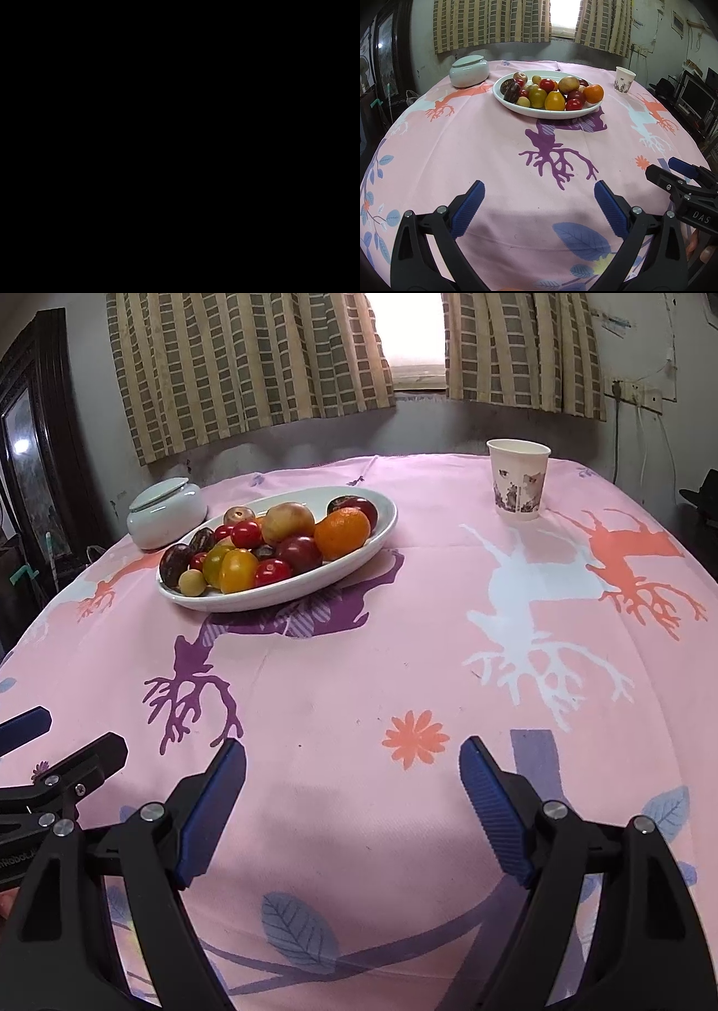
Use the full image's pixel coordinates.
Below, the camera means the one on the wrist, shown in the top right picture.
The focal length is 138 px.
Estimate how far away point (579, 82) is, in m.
0.304
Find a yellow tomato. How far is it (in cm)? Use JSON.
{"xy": [555, 101], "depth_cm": 23.1}
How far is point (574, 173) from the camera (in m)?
0.173
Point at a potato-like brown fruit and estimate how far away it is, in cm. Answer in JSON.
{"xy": [568, 84], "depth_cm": 24.5}
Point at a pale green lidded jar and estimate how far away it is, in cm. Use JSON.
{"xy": [469, 71], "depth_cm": 32.8}
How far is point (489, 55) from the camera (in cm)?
86.2
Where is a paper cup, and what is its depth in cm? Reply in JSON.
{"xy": [624, 79], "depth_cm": 33.9}
